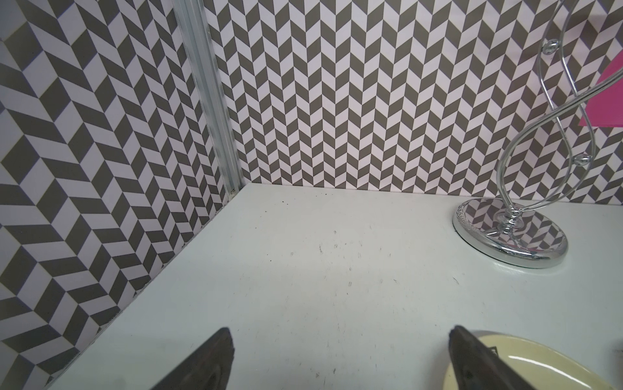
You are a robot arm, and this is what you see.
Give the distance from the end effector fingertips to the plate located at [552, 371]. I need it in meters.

approx. 0.236 m

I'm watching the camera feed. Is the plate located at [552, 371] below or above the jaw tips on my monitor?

below

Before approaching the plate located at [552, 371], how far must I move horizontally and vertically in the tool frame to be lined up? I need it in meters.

0.198 m to the right, then 0.119 m down

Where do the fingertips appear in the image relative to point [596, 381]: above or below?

above

